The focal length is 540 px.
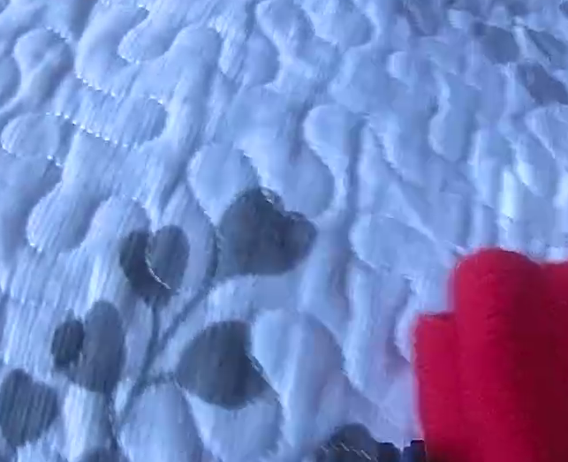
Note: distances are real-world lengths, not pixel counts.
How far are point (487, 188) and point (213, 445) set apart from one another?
0.116 metres

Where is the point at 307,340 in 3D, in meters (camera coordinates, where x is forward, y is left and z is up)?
(0.138, -0.006, -0.028)

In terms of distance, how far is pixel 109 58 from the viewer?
0.164 metres

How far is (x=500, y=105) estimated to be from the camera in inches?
7.34

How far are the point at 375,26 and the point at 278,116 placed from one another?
0.190ft

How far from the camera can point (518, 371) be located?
0.384 feet

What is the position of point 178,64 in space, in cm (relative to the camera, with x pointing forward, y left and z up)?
(16.7, 3.5, 5.3)

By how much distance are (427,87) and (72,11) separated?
0.128 metres

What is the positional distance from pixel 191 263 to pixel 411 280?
0.062 m

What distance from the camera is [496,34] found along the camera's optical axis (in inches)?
8.06

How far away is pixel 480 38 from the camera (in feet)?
0.659

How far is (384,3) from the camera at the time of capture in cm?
19.5

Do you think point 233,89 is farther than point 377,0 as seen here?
No

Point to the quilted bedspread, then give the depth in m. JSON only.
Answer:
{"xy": [135, 88], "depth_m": 0.161}

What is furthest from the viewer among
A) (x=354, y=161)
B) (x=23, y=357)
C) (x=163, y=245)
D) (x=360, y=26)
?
(x=360, y=26)

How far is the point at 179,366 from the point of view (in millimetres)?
129

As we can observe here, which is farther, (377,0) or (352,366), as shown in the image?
(377,0)

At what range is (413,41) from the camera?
19.0 centimetres
